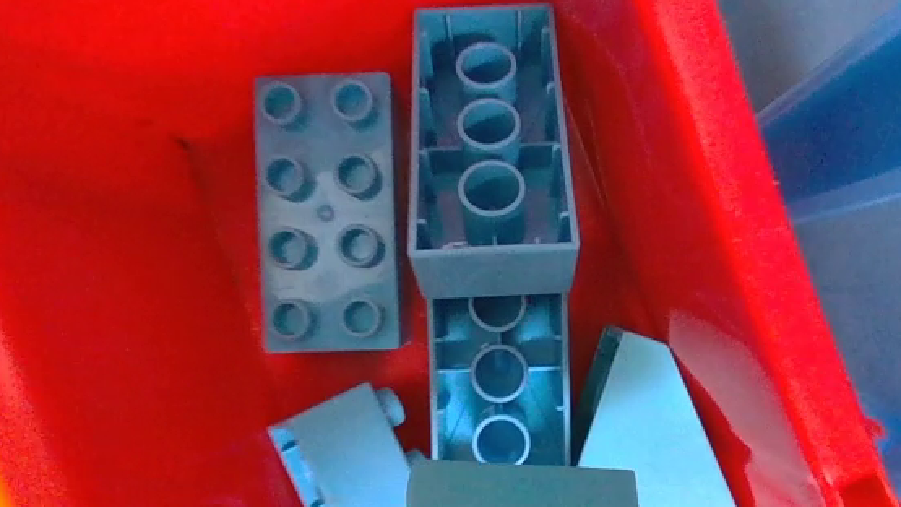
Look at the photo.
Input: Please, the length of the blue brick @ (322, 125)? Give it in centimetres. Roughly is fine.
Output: approx. 6 cm
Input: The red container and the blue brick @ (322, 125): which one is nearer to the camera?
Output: the red container
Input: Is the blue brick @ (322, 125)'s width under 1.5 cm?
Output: no
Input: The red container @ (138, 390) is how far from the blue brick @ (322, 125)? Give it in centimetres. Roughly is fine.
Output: approx. 7 cm
